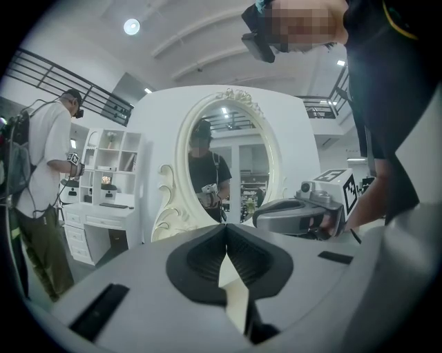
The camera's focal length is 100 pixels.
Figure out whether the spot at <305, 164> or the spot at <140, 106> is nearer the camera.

spot at <305, 164>

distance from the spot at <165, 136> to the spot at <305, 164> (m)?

1.82

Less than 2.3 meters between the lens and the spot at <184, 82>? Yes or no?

no

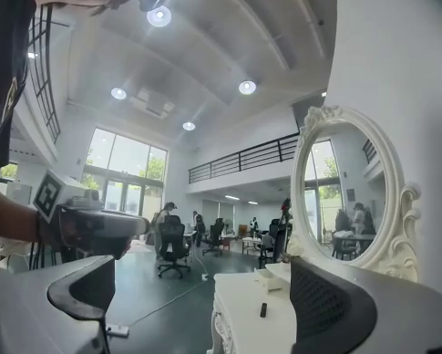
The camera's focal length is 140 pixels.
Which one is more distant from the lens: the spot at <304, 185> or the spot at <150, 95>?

spot at <150, 95>

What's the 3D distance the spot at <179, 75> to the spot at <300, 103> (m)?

3.98

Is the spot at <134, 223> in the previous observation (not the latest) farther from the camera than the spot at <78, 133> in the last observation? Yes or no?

no

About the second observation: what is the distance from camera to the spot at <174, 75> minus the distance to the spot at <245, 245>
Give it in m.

-0.81

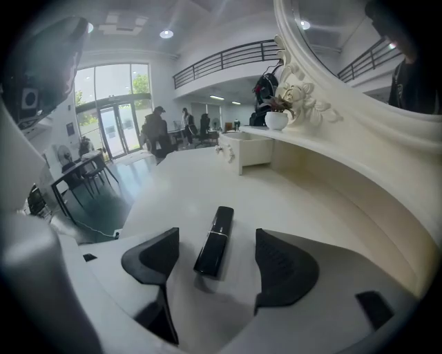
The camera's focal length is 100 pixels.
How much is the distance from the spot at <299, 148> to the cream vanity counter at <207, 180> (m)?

0.24

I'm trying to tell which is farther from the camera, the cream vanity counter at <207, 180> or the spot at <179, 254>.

cream vanity counter at <207, 180>

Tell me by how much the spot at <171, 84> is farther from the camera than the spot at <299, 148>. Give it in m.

3.49

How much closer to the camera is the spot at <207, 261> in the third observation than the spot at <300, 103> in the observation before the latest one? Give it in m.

4.12

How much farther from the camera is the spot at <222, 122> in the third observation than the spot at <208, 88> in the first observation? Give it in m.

3.52

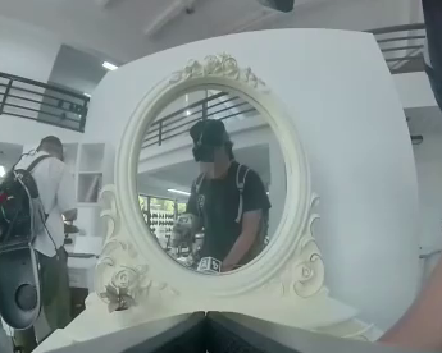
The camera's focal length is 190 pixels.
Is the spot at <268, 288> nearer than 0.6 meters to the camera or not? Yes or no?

yes

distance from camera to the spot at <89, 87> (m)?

3.60

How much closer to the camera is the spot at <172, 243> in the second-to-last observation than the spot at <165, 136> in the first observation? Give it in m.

1.40

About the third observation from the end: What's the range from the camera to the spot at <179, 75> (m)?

3.48

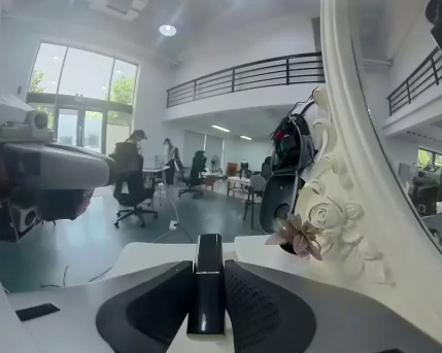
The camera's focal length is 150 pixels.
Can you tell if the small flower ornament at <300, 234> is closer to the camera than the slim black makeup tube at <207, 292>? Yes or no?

no

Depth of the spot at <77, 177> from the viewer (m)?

0.10

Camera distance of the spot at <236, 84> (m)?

3.74

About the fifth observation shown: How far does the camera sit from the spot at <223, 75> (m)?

3.92

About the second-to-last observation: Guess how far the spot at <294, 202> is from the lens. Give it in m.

0.56

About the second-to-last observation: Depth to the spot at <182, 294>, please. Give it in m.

0.43

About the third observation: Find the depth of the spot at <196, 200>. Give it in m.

0.17

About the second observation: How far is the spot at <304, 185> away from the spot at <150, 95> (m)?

4.94

